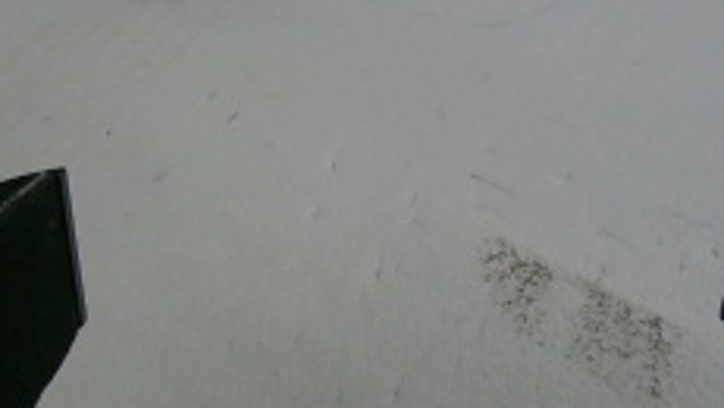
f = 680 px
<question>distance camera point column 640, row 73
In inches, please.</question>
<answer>It's about 8.7 in away.</answer>
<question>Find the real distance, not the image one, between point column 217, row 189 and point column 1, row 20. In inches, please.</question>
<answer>It's about 5.9 in.</answer>
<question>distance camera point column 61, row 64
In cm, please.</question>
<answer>Its depth is about 25.7 cm.</answer>
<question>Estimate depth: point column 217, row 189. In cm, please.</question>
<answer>Close to 20.9 cm.</answer>
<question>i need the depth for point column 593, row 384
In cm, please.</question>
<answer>I'd estimate 16.1 cm.</answer>
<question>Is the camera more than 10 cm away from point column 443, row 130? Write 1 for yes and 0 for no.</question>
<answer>1</answer>
